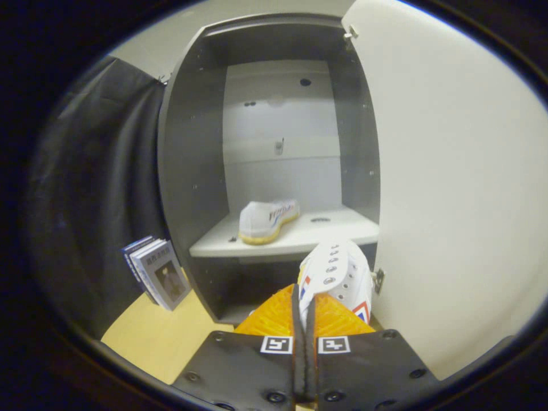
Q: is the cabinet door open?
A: yep, it's open
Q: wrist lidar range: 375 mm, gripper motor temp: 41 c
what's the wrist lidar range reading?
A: the wrist lidar range reads 375 mm.
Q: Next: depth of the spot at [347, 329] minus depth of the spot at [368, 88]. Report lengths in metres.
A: -0.178 m
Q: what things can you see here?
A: two white shoes, an open cabinet with a shelf, a few books, a light wooden surface, a dark curtain and the gripper.
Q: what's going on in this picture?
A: a gripper with orange fingers is holding a white shoe in front of an open cabinet that has another shoe on its shelf.
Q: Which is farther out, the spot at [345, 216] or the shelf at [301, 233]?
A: the spot at [345, 216]
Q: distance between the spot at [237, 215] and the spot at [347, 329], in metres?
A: 0.454 m
